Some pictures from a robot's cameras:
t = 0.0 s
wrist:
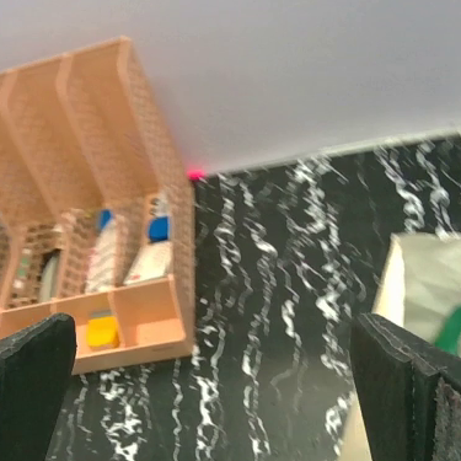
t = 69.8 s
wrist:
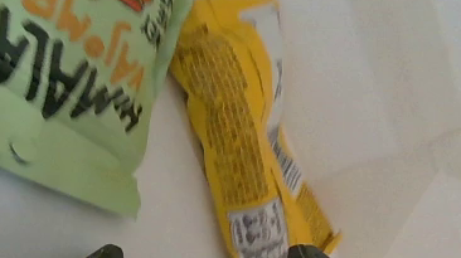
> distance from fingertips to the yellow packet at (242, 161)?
About 1.8 inches
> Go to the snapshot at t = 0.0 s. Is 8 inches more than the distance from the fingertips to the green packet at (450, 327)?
No
